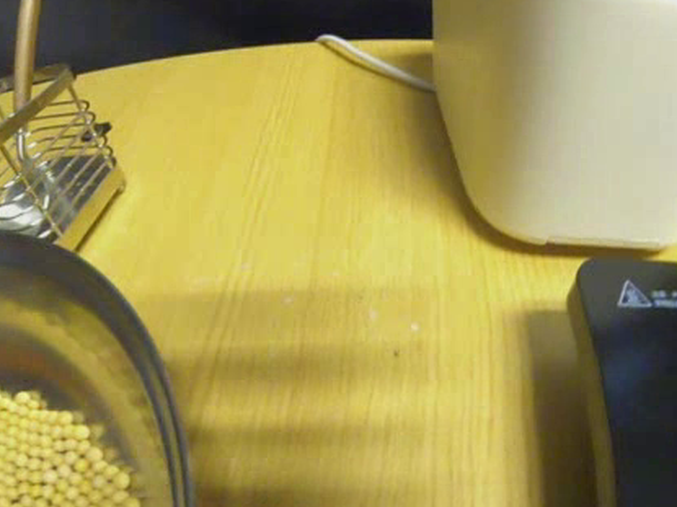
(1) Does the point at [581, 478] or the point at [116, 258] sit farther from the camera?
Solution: the point at [116, 258]
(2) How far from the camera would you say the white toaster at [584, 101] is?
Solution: about 19.2 cm
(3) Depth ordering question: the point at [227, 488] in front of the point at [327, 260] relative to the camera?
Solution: yep
